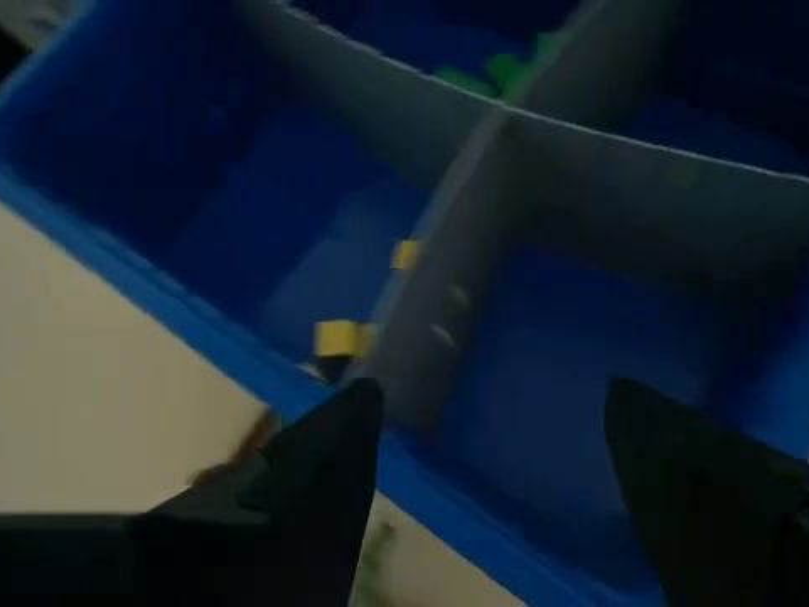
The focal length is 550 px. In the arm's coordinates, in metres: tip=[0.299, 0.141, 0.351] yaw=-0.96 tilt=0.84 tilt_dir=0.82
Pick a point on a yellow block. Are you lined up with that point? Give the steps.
Yellow block: pixel (344, 339)
Spot straight below the gripper: (569, 531)
Offset right in the picture: about -0.161 m
Offset up in the picture: about 0.145 m
Picture right, in the arm's axes = (cos(yaw), sin(yaw)) = (cos(-0.96), sin(-0.96)) = (0.574, -0.819)
Picture up, in the arm's axes = (-sin(yaw), cos(yaw)) = (0.819, 0.574)
Move = offset right * picture right + offset up * picture up = -0.161 * (0.574, -0.819) + 0.145 * (0.819, 0.574) = (0.026, 0.215) m
New position = tip + move = (0.299, 0.141) + (0.026, 0.215) = (0.325, 0.356) m
Distance to move = sqrt(0.026^2 + 0.215^2) = 0.217 m
Lined up (within 0.02 m)? 0.217 >= 0.02, so no
